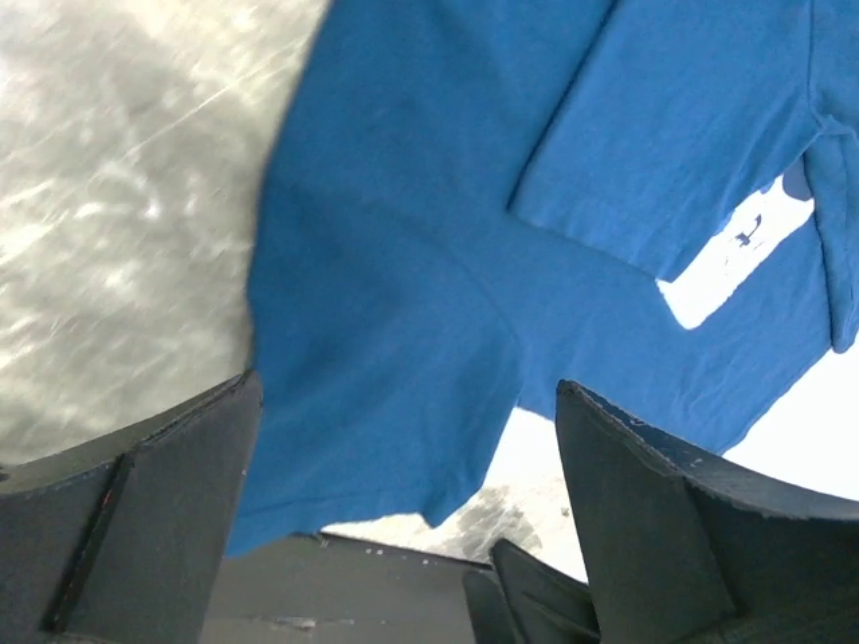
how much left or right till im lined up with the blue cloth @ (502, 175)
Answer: Probably 1.5 inches right.
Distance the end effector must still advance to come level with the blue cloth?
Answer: That'd be 5.0 inches.
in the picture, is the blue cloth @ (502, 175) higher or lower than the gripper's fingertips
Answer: In the picture, the blue cloth @ (502, 175) appears higher than the gripper's fingertips.
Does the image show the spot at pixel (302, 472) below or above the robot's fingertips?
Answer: The spot at pixel (302, 472) appears below the robot's fingertips in the image.
